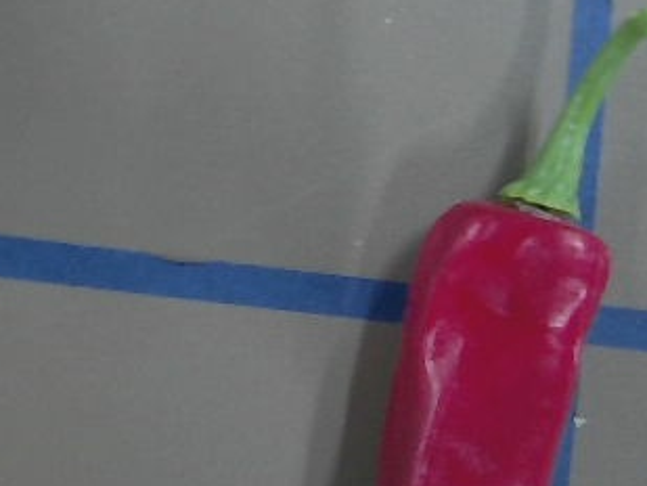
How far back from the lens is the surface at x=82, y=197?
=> Looks like 231 mm.
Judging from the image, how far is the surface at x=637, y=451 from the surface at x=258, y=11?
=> About 142 mm.
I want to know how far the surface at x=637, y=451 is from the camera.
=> It's about 247 mm away.
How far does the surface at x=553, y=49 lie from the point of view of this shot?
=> I'd estimate 243 mm.
